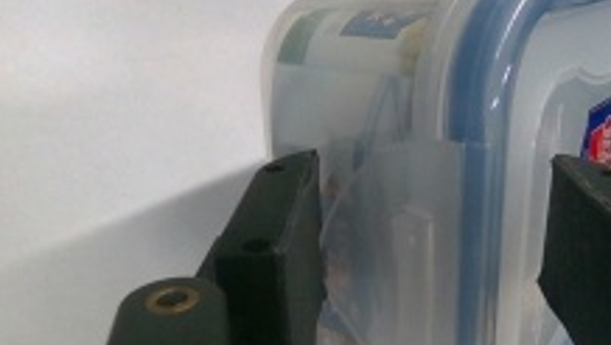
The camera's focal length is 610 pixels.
[request] Point to the container, then give the depth in inches.
[reply] (x=503, y=136), 3.6in
[request] Report the depth value at pixel (x=15, y=175). (in inches) Leave out the unit.
[reply] 5.4
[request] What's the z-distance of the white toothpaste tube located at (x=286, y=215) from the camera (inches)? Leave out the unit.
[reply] White toothpaste tube not found.
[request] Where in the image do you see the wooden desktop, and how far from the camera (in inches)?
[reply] Not found.
[request] Kindly provide the distance between pixel (x=458, y=71) and pixel (x=130, y=276). (in inches) Leave out the unit.
[reply] 3.6
